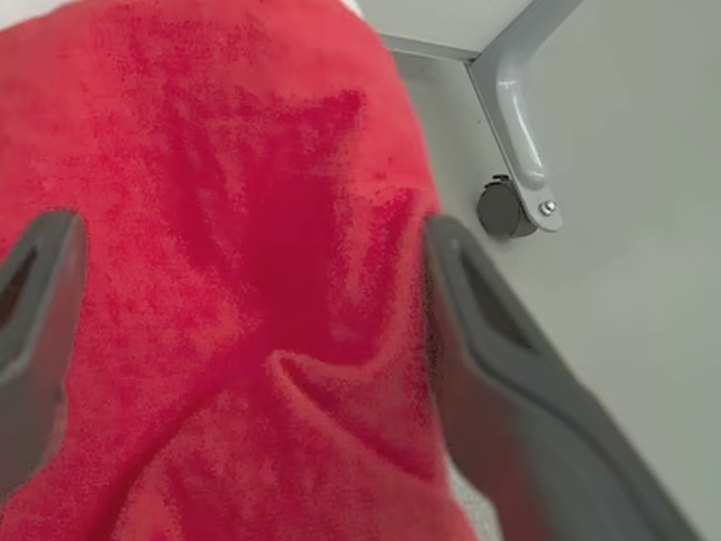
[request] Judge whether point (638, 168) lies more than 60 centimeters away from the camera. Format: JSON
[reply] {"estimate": true}
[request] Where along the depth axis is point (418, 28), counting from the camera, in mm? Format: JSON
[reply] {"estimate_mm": 785}
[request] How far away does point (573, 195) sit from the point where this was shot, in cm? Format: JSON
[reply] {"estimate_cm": 101.5}
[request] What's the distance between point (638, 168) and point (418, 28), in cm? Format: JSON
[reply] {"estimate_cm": 45.9}
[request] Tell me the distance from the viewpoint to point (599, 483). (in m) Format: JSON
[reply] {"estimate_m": 0.077}
